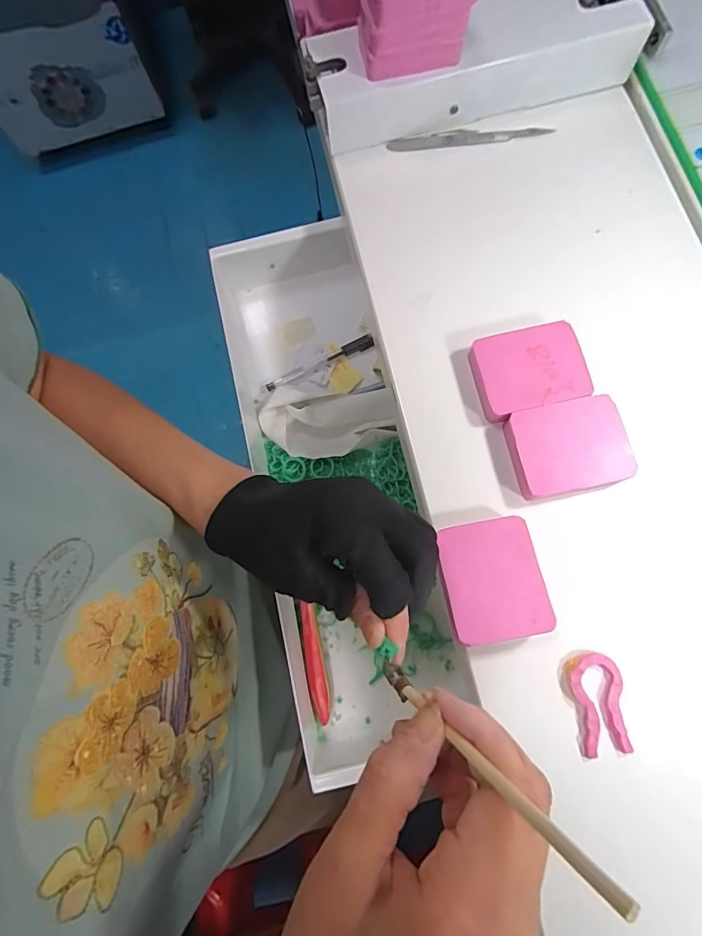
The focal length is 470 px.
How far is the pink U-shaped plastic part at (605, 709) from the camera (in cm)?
28.0
